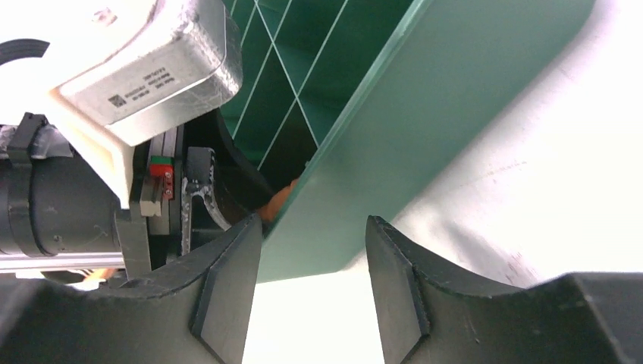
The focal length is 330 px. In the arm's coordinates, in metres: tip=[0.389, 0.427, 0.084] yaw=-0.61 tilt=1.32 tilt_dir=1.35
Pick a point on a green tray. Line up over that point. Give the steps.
Green tray: pixel (382, 77)
Spot straight below the gripper: (312, 222)
Offset right in the image ≈ 0.057 m
Offset up in the image ≈ 0.041 m
Image right, in the arm's axes = (cos(yaw), sin(yaw)) = (cos(-0.61), sin(-0.61)) = (0.820, -0.573)
Image up, in the arm's axes = (-sin(yaw), cos(yaw)) = (0.573, 0.820)
Move = offset right × image right + offset up × image up = 0.057 × (0.820, -0.573) + 0.041 × (0.573, 0.820) = (0.070, 0.001) m
Target = tip + move = (0.389, 0.427) + (0.070, 0.001) = (0.459, 0.428) m
Distance to move = √(0.070² + 0.001²) = 0.070 m
Already lined up (within 0.02 m)? 0.070 ≥ 0.02, so no
